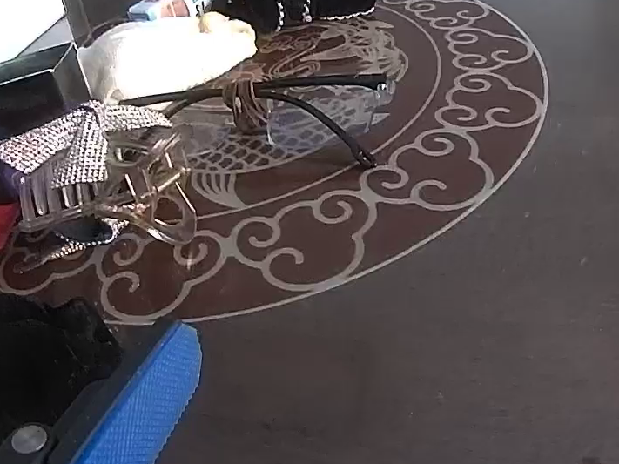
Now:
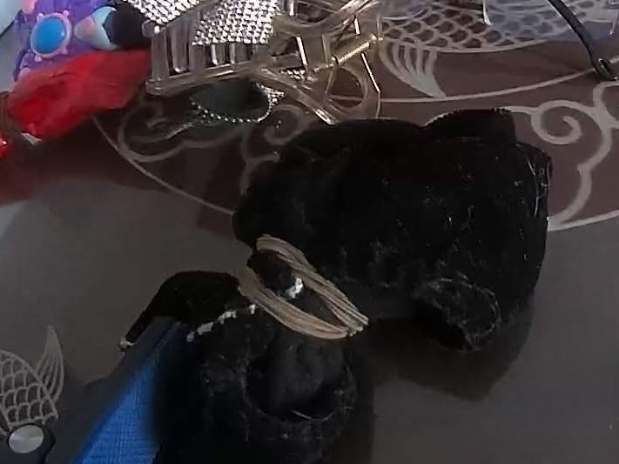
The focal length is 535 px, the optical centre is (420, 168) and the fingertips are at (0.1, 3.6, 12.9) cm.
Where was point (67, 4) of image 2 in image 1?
out of view
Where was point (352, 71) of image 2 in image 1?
[170, 198]
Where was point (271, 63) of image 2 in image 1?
[109, 200]
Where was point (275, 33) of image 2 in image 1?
[110, 175]
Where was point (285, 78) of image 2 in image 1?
[122, 210]
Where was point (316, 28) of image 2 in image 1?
[137, 165]
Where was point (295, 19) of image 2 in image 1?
[123, 162]
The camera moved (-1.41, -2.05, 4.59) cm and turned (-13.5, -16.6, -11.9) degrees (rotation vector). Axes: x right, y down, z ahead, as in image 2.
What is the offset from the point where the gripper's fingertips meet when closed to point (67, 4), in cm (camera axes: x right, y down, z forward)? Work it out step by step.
Same point in image 1: out of view, so can't triangulate
Depth ≈ 18.6 cm
Right of the camera ≈ -15.2 cm
Down from the camera ≈ -7.1 cm
Offset = (right, down, depth) - fingertips = (-15.2, -7.1, 18.6) - (0.1, 3.6, 12.9) = (-15.3, -10.7, 5.7) cm
Between the fingers? no
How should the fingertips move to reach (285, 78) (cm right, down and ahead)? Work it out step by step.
Same point in image 1: (122, 210)
Lens distortion: significant, but it mostly cancels in the depth
With the camera's turn undone = (122, 210) rotated by (13.5, 16.6, 11.9) degrees = (307, 43)
Parallax in y = 43 - 78 = -35 px
Pixels from centre = 43 - 168 = -125 px
Depth = (focal length × move down - pixels from centre × move ahead) / parallax = (535 × (-2.05) - (-125) × 4.59) / (-35) = (-1096.75 - (-573.75)) / (-35) = -523 / (-35) = 14.9 cm
Right of the camera = (x - centre x) × depth / focal length = (285 - 420) × 14.9 / 535 = -3.8 cm
Down from the camera = (y - centre y) × depth / focal length = (78 - 168) × 14.9 / 535 = -2.5 cm
Offset = (right, down, depth) - fingertips = (-3.8, -2.5, 14.9) - (0.1, 3.6, 12.9) = (-3.9, -6.1, 2.0) cm
Between the fingers? no
